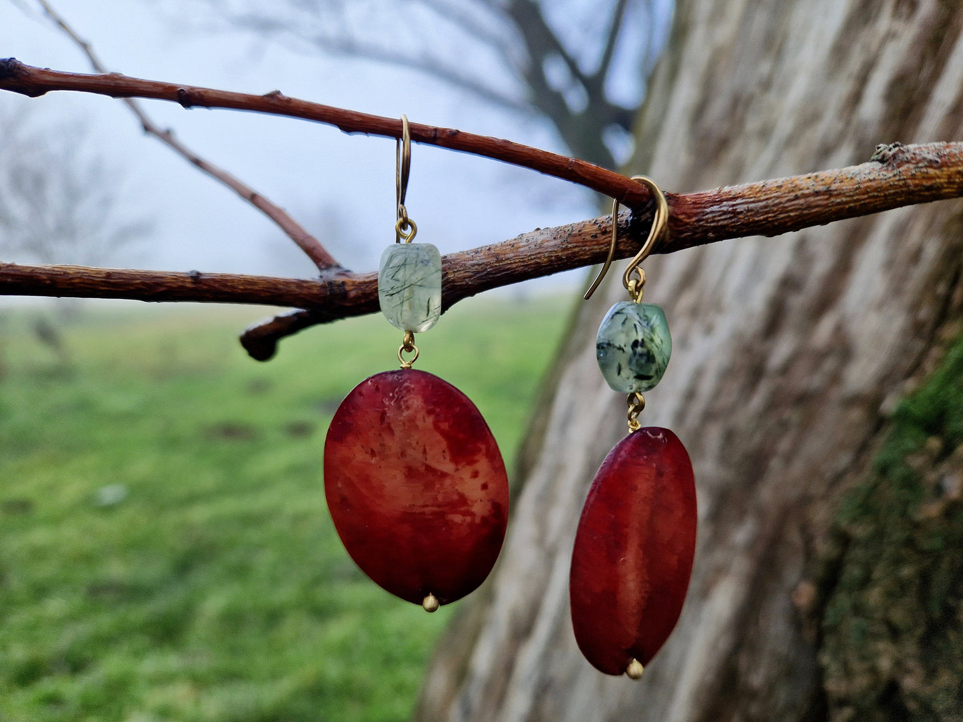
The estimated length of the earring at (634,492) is 0.064 m.
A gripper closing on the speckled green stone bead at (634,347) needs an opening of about 0.010 m.
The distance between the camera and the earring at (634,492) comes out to 0.106 m.
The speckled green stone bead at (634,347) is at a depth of 0.107 m.
